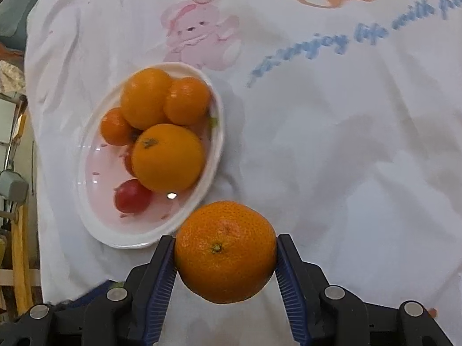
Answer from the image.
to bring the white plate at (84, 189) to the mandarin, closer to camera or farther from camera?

Closer

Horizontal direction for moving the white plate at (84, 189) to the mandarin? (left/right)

Right

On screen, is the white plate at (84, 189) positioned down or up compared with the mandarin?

Up

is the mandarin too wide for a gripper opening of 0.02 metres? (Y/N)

Y

